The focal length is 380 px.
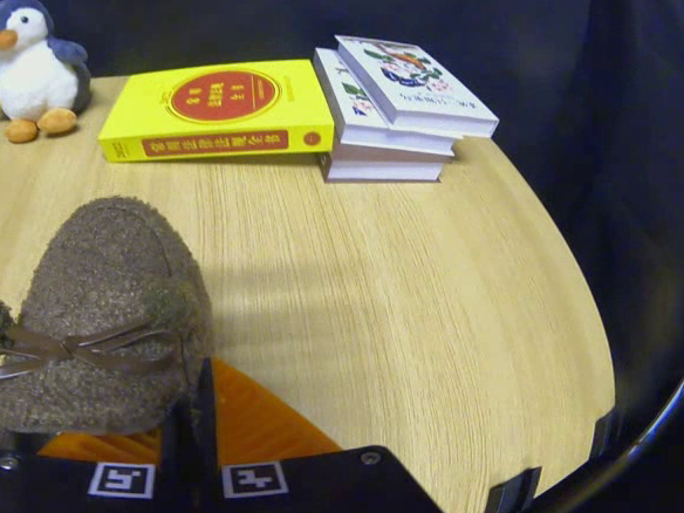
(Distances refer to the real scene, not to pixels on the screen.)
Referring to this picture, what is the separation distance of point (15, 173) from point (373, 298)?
16.79 inches

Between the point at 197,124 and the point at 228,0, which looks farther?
the point at 228,0

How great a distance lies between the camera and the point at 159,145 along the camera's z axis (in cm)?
36.0

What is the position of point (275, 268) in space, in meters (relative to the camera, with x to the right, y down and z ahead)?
(-0.058, 0.012, 0.335)

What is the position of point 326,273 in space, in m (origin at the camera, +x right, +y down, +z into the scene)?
(-0.014, 0.017, 0.345)

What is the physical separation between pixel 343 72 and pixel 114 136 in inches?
12.37

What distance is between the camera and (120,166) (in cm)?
36.4

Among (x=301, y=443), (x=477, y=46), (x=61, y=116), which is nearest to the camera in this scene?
(x=301, y=443)

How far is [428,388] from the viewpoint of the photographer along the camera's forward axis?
0.305m

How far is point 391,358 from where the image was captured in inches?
12.29

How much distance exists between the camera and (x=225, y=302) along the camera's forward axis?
0.305 meters

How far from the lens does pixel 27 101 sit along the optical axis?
317mm

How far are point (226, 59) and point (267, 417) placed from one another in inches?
25.02

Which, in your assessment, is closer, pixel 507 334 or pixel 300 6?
pixel 507 334

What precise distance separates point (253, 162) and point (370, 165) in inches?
5.20

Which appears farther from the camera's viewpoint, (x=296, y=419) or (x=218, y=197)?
(x=218, y=197)

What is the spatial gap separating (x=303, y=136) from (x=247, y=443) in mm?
352

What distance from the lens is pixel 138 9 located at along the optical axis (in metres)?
0.428

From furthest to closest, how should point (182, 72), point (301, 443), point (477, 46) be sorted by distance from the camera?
point (477, 46), point (182, 72), point (301, 443)

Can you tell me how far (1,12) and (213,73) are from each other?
30.4cm

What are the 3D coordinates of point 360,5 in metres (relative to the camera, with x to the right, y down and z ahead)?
(0.073, -0.443, 0.498)

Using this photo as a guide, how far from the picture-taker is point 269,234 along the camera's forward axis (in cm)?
35.6

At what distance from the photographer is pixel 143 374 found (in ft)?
0.357
